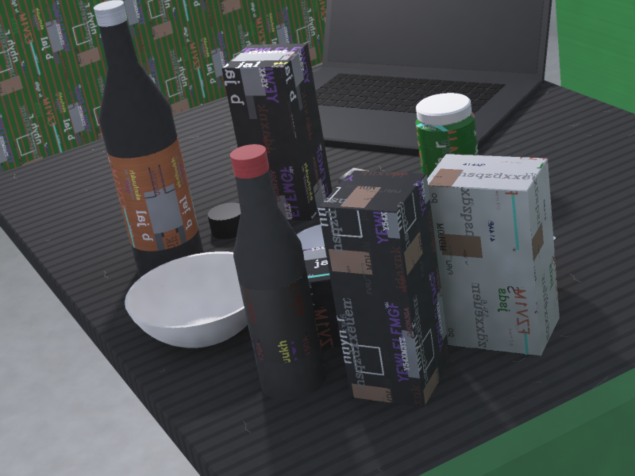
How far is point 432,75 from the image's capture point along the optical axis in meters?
1.705

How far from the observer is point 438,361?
106.7 cm

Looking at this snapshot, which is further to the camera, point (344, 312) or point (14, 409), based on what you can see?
point (14, 409)

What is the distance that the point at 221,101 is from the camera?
70.01 inches

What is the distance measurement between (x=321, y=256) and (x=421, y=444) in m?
0.233

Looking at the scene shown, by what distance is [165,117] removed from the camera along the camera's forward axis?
1247mm

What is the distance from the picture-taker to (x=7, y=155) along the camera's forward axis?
3.944 metres

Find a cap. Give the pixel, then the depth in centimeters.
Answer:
[225,220], 137.2 centimeters

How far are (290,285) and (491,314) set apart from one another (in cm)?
18.8

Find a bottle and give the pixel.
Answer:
(274,285)

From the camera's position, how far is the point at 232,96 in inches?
52.97

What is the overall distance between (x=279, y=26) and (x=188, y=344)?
3409 mm

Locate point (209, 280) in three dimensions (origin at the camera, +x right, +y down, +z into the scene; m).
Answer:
(-0.111, 0.044, 1.254)

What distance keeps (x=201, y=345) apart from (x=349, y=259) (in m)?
0.232

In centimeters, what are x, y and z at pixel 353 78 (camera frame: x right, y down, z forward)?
(5.2, -23.0, 174.3)

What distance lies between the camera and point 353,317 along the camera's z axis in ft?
3.365

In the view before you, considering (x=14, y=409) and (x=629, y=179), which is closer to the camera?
(x=629, y=179)

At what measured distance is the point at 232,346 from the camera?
1.178m

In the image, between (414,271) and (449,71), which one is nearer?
(414,271)
